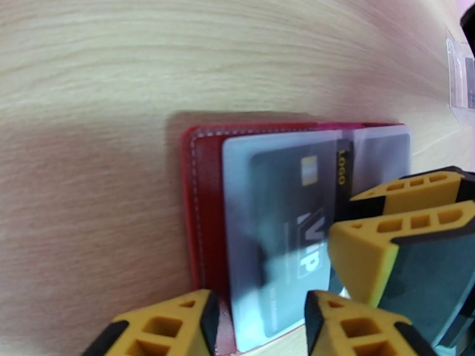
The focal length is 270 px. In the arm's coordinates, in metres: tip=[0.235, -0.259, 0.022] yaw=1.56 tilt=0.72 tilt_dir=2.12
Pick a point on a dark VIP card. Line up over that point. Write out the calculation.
Dark VIP card: pixel (291, 181)
Spot straight below the gripper: (250, 292)
Offset right in the image ≈ 0.018 m
Offset up in the image ≈ 0.042 m
Image right, in the arm's axes = (cos(yaw), sin(yaw)) = (cos(1.56), sin(1.56)) = (0.011, 1.000)
Image up, in the arm's axes = (-sin(yaw), cos(yaw)) = (-1.000, 0.011)
Move = offset right · image right + offset up · image up = 0.018 · (0.011, 1.000) + 0.042 · (-1.000, 0.011) = (-0.042, 0.018) m
New position = tip + move = (0.235, -0.259) + (-0.042, 0.018) = (0.193, -0.241) m
Length of the move = √((-0.042)² + 0.018²) = 0.046 m
Lined up before the move (within 0.02 m)? 0.046 ≥ 0.02, so no
